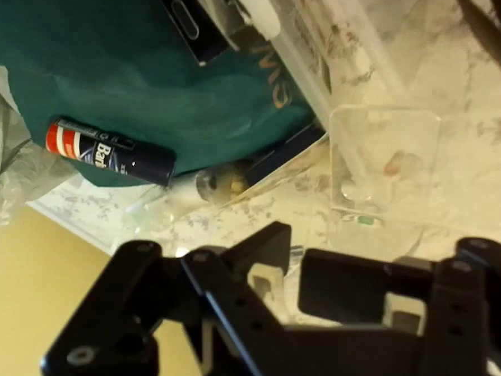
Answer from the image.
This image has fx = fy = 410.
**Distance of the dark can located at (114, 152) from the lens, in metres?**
Roughly 0.396 m.

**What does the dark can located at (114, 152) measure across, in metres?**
Close to 0.036 m.

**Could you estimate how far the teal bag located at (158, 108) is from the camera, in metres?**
Looks like 0.352 m.

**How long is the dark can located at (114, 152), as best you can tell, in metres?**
It measures roughly 0.126 m.

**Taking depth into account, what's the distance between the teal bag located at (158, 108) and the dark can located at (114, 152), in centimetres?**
Estimated: 7.3 cm.

